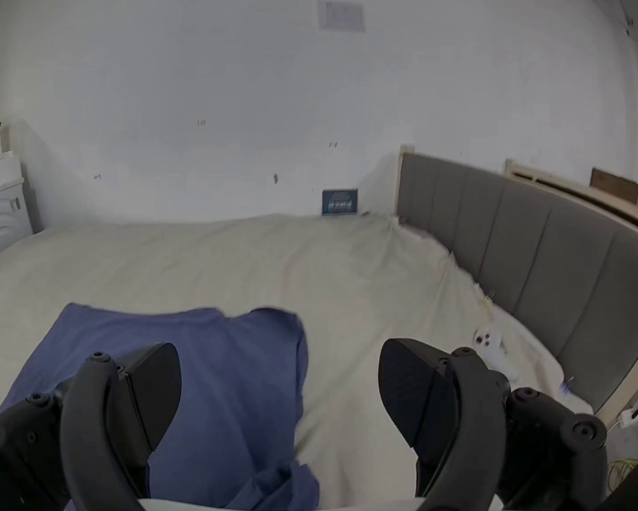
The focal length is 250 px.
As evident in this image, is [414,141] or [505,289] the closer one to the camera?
[505,289]

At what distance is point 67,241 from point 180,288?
805 mm

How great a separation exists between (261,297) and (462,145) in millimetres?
1314

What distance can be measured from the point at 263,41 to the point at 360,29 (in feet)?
1.525

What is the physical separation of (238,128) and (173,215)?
54.3cm

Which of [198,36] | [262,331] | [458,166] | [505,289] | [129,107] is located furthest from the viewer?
[129,107]

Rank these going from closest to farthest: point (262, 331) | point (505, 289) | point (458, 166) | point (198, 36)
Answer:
point (262, 331)
point (505, 289)
point (458, 166)
point (198, 36)

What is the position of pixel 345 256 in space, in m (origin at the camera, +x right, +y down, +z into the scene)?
(0.083, 0.004, 0.795)

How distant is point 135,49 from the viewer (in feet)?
2.337

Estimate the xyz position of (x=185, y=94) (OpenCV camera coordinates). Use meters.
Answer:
(-0.589, -0.724, 0.886)

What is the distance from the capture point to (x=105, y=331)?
1.357ft

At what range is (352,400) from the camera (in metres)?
0.374

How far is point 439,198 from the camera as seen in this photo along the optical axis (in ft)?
2.651

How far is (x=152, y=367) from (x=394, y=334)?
0.488m

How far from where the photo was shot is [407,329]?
504 mm

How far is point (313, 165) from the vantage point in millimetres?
1135

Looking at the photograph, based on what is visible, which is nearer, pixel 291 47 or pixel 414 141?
pixel 291 47

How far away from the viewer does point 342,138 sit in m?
1.098

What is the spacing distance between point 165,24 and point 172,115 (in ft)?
1.605

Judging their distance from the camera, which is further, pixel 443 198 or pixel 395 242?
pixel 395 242

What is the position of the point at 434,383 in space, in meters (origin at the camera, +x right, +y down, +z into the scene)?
(0.040, 0.043, 0.074)

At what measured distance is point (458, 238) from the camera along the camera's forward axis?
2.357ft

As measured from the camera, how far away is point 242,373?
392 mm
